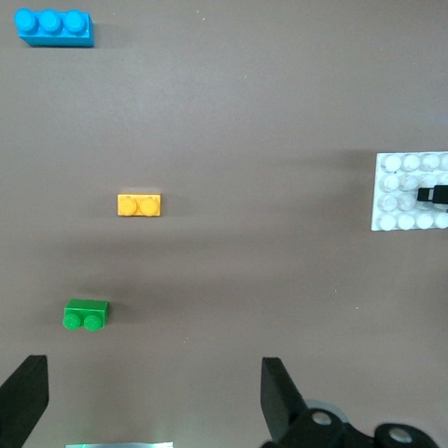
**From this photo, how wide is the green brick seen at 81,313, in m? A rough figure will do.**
About 0.06 m.

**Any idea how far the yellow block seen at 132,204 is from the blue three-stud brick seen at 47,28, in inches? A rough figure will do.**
It comes to 10 in.

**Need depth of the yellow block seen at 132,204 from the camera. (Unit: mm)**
Around 527 mm.

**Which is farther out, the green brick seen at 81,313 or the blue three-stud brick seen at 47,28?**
Probably the green brick.

